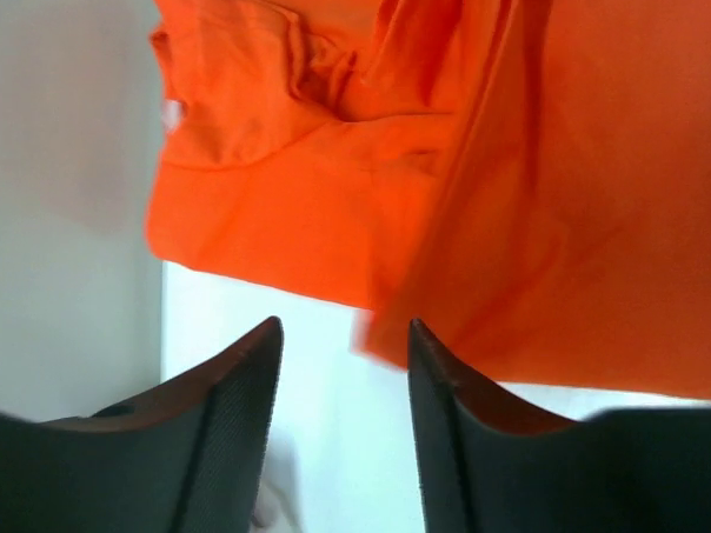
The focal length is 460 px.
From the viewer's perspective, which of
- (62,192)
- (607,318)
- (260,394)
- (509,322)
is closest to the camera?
(260,394)

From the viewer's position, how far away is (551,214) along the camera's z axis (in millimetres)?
192

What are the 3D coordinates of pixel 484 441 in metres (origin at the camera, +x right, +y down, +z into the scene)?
(0.016, 0.022, 0.057)

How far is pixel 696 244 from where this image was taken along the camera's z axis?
16.0cm

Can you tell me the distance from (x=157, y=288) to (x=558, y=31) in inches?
15.85

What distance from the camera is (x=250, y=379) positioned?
0.354 feet

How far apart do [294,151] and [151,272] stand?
23.9cm

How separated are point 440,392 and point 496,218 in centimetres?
13.4

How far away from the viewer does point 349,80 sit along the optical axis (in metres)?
0.264

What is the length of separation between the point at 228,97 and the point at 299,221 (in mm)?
112

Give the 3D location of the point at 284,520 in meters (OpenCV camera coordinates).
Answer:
(-0.052, 0.187, 0.331)

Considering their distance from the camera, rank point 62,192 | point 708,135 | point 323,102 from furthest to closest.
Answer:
point 62,192
point 323,102
point 708,135

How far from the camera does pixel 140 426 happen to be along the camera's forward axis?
0.208 ft

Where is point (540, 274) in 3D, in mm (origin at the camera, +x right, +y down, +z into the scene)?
(80, 3, 196)

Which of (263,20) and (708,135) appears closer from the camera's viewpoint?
(708,135)

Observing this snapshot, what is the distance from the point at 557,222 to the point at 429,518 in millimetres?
135

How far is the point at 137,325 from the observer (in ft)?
1.457

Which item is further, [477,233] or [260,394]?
[477,233]

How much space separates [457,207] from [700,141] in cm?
9.2

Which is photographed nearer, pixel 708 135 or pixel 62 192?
pixel 708 135

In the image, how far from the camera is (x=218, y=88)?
0.329 metres

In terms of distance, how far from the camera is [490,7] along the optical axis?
7.85 inches

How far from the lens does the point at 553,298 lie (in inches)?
7.62
